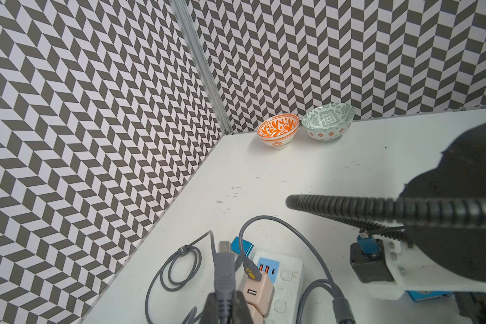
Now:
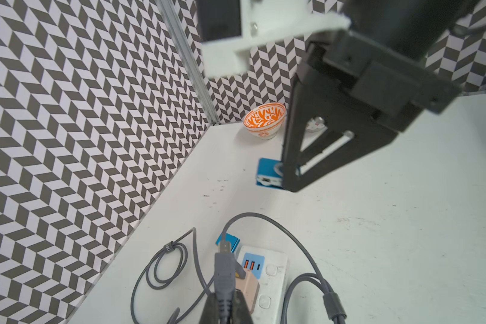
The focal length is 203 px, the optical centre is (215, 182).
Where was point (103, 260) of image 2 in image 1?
[118, 261]
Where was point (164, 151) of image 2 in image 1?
[179, 158]
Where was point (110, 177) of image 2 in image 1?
[128, 181]
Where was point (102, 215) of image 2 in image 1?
[119, 217]
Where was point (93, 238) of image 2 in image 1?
[110, 239]
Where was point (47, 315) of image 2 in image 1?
[64, 312]
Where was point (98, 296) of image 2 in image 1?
[113, 296]
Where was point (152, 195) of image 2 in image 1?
[166, 200]
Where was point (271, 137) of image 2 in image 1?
[284, 146]
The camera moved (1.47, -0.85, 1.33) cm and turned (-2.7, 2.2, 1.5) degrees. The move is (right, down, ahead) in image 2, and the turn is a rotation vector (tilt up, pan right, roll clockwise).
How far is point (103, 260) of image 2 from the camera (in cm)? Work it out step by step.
Match in image 1: (118, 261)
Lens distortion: small, but non-square pixels can throw off triangulation
Estimated depth ≈ 48.4 cm
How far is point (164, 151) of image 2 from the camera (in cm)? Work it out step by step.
Match in image 1: (179, 158)
Lens distortion: small
Corrected for the turn = (179, 158) rotated by (2.7, -2.2, -1.5) degrees = (170, 149)
Shift in x = 170 − 164 = 6 px, too small to triangulate
Estimated depth ≈ 61.0 cm
